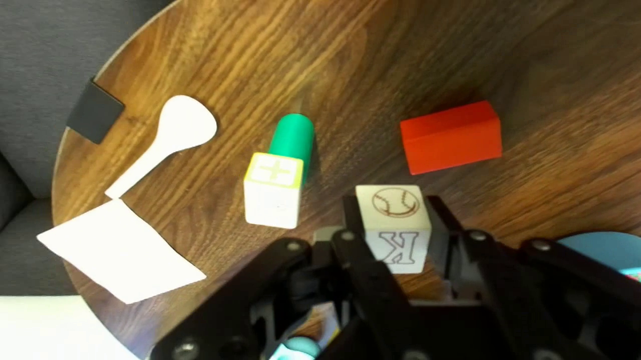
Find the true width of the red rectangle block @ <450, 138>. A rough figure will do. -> 4 cm
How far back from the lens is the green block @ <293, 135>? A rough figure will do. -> 24 cm
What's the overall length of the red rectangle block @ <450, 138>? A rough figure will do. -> 6 cm
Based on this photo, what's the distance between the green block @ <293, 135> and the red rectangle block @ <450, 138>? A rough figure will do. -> 10 cm
